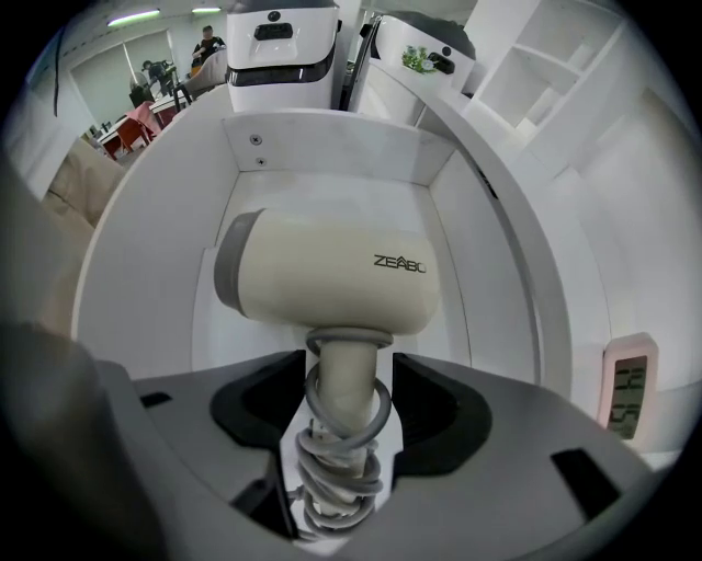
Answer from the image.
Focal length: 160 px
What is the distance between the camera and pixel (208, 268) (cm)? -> 13.6 centimeters
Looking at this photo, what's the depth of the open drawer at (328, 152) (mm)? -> 183 millimeters
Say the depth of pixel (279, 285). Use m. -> 0.071 meters
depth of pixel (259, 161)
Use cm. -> 17.7 centimeters
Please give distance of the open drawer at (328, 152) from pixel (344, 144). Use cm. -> 2.4 centimeters
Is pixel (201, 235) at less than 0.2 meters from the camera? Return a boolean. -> true
